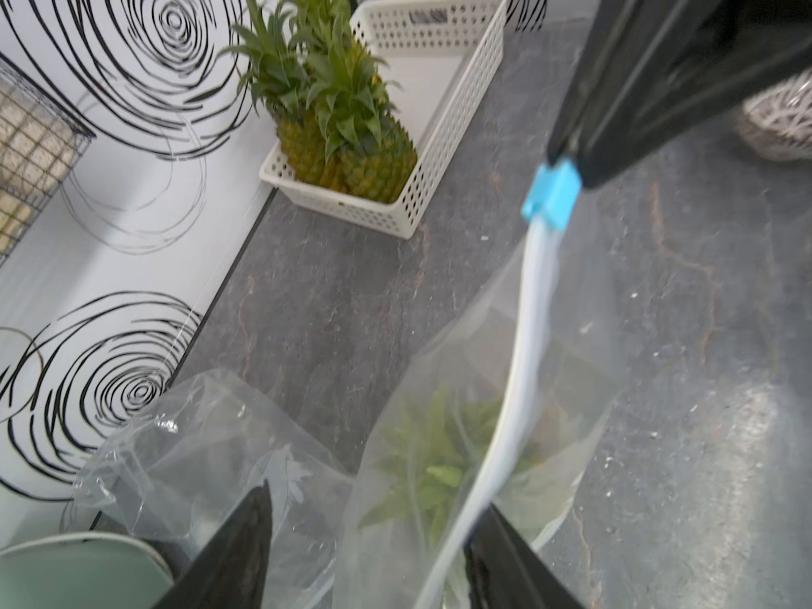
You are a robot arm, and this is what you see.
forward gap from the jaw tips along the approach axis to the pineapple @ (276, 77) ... 0.377 m
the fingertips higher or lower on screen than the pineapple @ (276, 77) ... lower
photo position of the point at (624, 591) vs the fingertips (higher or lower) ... lower
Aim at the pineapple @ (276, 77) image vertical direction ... up
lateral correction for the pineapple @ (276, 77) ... left
